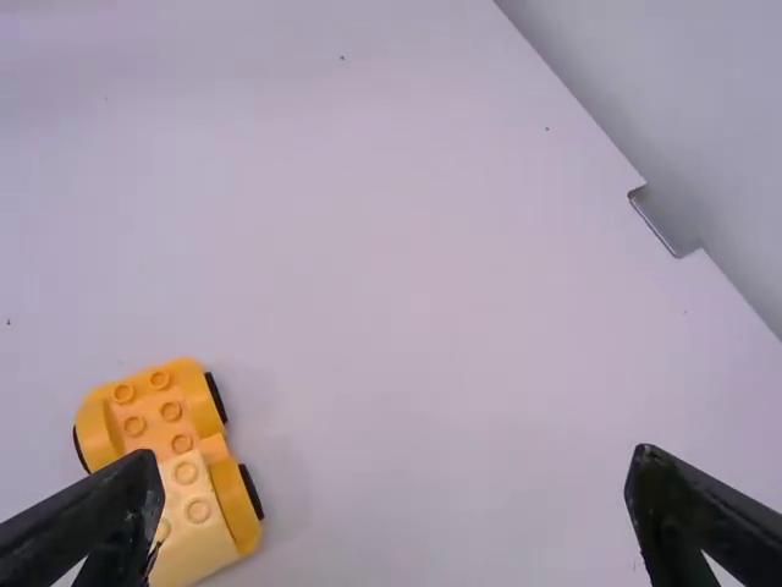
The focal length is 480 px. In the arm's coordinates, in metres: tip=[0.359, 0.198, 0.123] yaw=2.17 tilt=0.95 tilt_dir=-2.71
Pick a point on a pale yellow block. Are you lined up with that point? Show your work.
Pale yellow block: at (199, 547)
Going straight down, the gripper lands at: (326, 519)
Gap right in the picture ≈ -0.053 m
Gap up in the picture ≈ -0.012 m
Picture right, in the arm's axes = (cos(yaw), sin(yaw)) = (cos(2.17), sin(2.17)) = (-0.564, 0.826)
Picture up, in the arm's axes = (-sin(yaw), cos(yaw)) = (-0.826, -0.564)
Move = gap right × picture right + gap up × picture up = -0.053 × (-0.564, 0.826) + (-0.012) × (-0.826, -0.564) = (0.040, -0.037) m
Goal = tip + move = (0.359, 0.198) + (0.040, -0.037) = (0.399, 0.161) m
Distance to move = √(0.040² + (-0.037)²) = 0.054 m
Lined up (within 0.02 m)? 0.054 ≥ 0.02, so no
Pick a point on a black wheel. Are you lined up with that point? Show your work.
Black wheel: at (210, 379)
Going straight down, the gripper lands at: (326, 519)
Gap right in the picture ≈ -0.062 m
Gap up in the picture ≈ 0.062 m
Picture right, in the arm's axes = (cos(yaw), sin(yaw)) = (cos(2.17), sin(2.17)) = (-0.564, 0.826)
Picture up, in the arm's axes = (-sin(yaw), cos(yaw)) = (-0.826, -0.564)
Move = gap right × picture right + gap up × picture up = -0.062 × (-0.564, 0.826) + 0.062 × (-0.826, -0.564) = (-0.016, -0.086) m
Goal = tip + move = (0.359, 0.198) + (-0.016, -0.086) = (0.343, 0.112) m
Distance to move = √((-0.016)² + (-0.086)²) = 0.087 m
Lined up (within 0.02 m)? 0.087 ≥ 0.02, so no
